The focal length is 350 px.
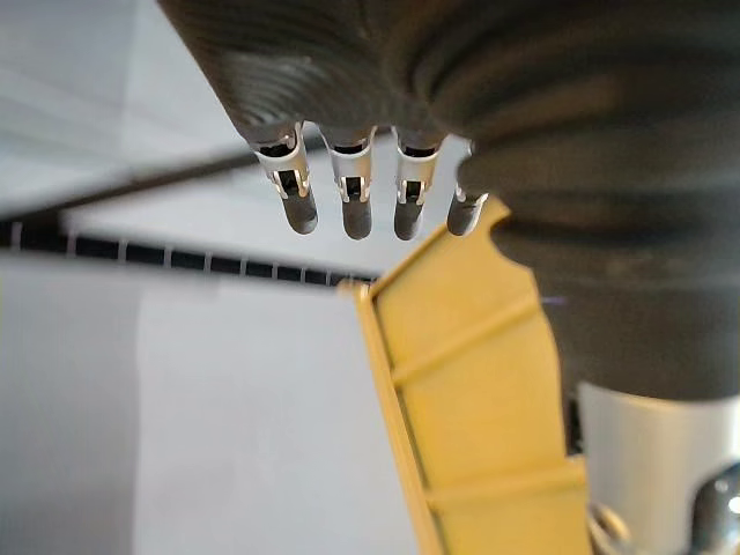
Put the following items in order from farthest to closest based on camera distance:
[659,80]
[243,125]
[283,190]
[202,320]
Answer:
[202,320] → [283,190] → [243,125] → [659,80]

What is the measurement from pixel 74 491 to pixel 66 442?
7.4 centimetres

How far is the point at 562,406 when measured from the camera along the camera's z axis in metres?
0.068

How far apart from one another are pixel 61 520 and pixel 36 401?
0.179 meters

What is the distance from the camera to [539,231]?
2.48 inches

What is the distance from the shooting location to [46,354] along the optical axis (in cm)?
56.4

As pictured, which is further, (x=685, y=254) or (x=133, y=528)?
(x=133, y=528)

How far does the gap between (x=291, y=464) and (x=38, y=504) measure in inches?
14.90

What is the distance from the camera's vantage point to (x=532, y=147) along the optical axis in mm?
55

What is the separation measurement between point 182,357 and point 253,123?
71.5 cm

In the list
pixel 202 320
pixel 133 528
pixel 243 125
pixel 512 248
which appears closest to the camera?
pixel 512 248

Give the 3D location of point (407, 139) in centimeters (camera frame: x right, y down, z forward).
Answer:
(1.1, -5.8, 13.6)

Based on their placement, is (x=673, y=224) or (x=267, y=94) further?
(x=267, y=94)

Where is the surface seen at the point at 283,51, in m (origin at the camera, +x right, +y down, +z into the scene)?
(-0.019, -0.046, 0.068)

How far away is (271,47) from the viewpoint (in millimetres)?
68

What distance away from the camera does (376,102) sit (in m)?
0.080

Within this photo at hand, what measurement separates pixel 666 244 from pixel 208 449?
0.744 meters

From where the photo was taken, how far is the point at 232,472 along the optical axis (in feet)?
2.084

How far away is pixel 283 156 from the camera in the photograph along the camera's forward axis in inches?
5.22

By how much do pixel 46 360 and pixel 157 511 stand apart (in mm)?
304

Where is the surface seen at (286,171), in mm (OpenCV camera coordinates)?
(-38, -47, 141)

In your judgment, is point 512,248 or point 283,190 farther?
point 283,190

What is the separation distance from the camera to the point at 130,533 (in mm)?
519
